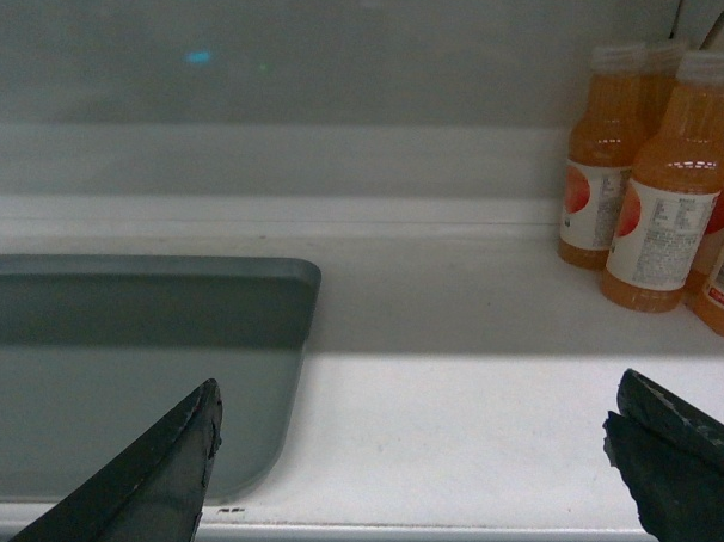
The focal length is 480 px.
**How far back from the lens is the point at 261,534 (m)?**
Approximately 0.231 metres.

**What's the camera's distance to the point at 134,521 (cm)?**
Around 6.8 centimetres.

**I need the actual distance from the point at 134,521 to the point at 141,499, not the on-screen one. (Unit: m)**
That's roughly 0.003 metres.

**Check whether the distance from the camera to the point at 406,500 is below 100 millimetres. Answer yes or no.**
No

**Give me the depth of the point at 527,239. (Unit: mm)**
I'd estimate 526 millimetres.

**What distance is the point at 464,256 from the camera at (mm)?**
The point at 464,256 sits about 495 millimetres away.

